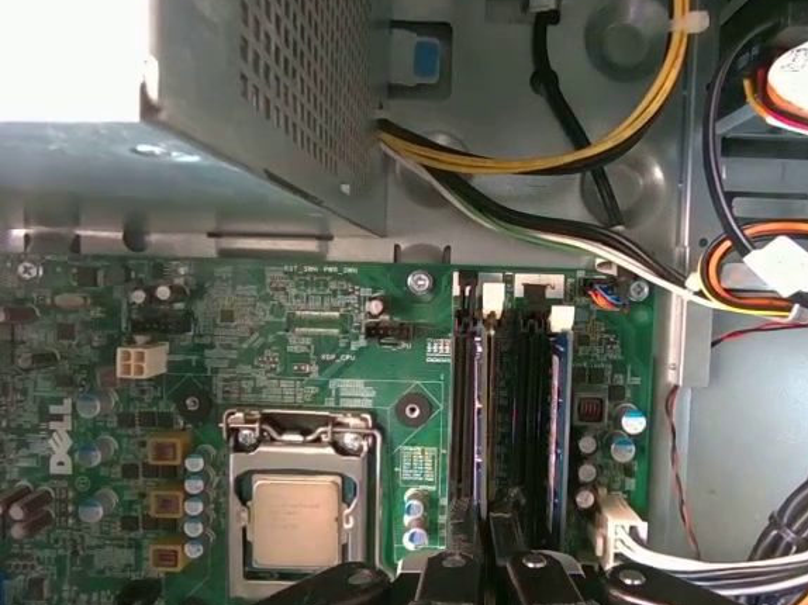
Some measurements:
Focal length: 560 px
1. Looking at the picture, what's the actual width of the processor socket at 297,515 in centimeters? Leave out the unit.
3.2
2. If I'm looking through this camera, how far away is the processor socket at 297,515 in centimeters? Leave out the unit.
18.5
